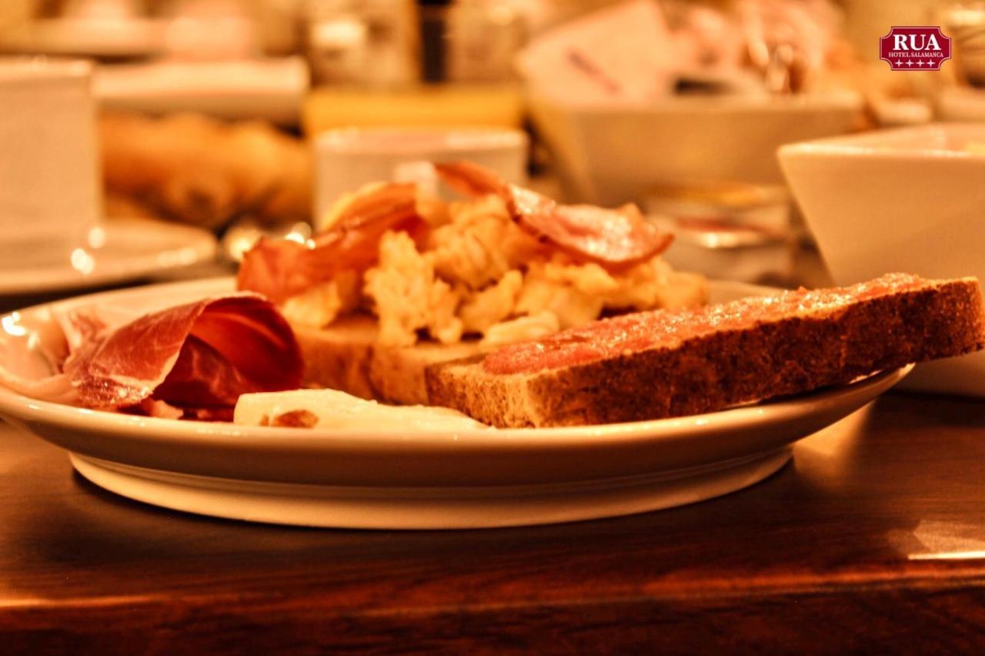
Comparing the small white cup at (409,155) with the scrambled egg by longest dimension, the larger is the scrambled egg.
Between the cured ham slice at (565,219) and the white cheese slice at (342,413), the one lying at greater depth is the cured ham slice.
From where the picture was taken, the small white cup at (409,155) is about 68 centimeters away.
